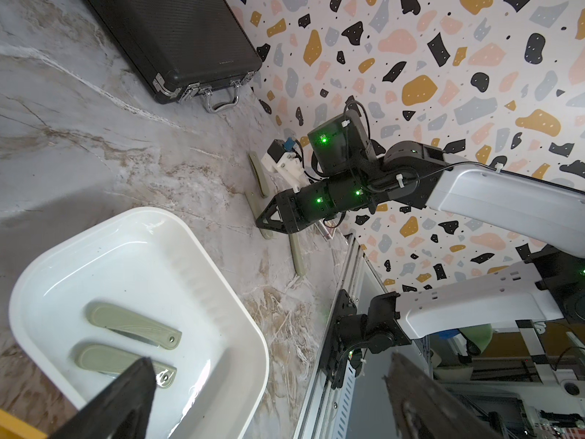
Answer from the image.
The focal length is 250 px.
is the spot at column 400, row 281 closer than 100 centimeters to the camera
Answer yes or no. Yes
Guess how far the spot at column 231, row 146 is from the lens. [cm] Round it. The depth is 49 centimeters.
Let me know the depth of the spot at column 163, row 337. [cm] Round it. 26 centimeters.
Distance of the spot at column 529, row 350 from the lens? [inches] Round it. That's 26 inches.
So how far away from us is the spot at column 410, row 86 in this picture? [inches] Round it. Estimated at 22 inches.
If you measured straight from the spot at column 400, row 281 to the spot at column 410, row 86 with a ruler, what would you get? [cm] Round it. roughly 52 centimeters
